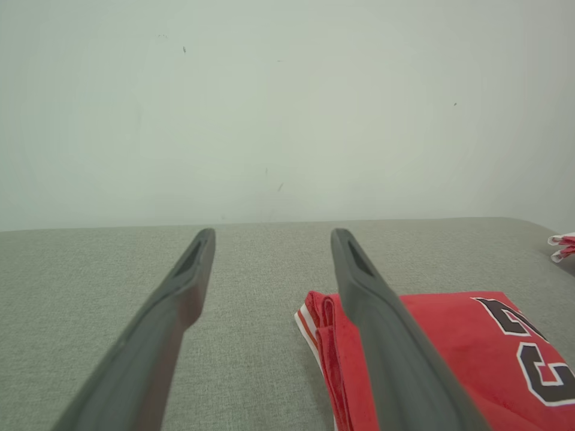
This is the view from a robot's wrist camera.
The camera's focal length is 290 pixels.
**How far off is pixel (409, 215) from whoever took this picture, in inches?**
29.0 inches

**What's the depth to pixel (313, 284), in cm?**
31.5 centimeters

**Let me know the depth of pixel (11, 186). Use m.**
0.471 meters

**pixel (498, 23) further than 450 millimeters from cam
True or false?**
true

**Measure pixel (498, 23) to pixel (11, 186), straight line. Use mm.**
990 millimeters

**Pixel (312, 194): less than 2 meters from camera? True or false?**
true

